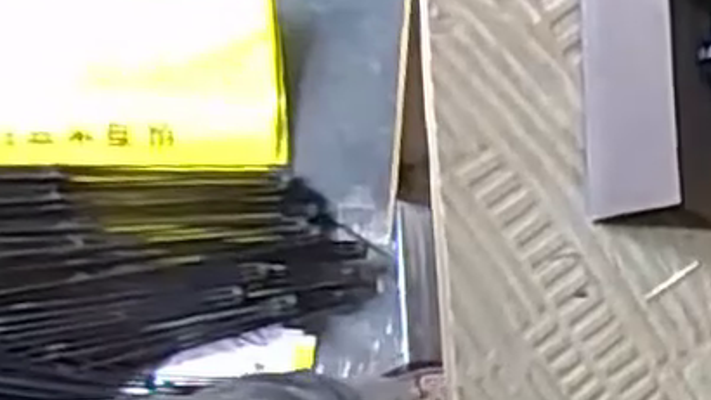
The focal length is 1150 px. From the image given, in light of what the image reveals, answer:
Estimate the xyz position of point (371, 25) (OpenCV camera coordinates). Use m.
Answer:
(0.022, -0.194, 1.312)

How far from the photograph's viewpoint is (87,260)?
3.843 ft

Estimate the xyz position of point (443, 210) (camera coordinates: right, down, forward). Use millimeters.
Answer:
(30, 3, 385)

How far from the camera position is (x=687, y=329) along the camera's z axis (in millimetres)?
374

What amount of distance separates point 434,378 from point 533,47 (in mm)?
626

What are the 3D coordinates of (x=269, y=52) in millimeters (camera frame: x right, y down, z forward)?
(-86, -154, 1260)

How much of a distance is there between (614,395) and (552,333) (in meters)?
0.029

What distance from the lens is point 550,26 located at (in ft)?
1.333

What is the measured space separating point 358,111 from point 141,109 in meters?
0.223

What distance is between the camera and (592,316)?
0.374 meters

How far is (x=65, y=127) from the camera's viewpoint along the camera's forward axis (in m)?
1.249

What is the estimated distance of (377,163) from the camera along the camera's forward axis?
1228mm

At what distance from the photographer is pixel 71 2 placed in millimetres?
1295

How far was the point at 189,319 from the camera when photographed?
115.6 centimetres

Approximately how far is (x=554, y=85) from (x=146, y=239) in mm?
836

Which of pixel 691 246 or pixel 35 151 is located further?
pixel 35 151

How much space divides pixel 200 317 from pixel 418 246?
23.3 cm

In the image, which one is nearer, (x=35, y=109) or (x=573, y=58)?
(x=573, y=58)

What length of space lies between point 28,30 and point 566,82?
3.281ft

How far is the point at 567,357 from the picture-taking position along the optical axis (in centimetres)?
37.0

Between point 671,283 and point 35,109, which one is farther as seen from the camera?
point 35,109
